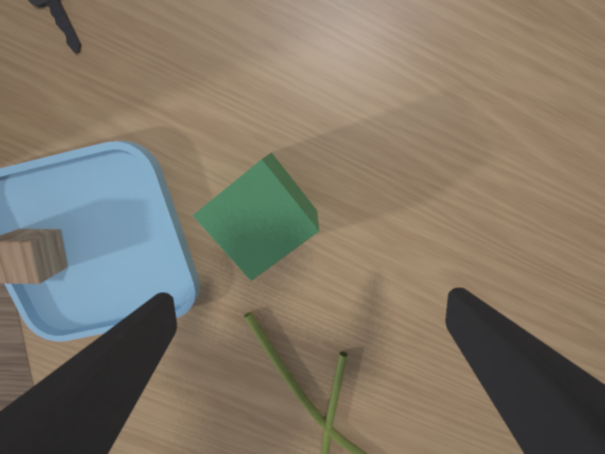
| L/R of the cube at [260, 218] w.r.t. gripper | Left. |
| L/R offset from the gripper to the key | 133 millimetres to the left. |
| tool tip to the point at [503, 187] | 155 millimetres. |
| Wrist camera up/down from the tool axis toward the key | Up. |
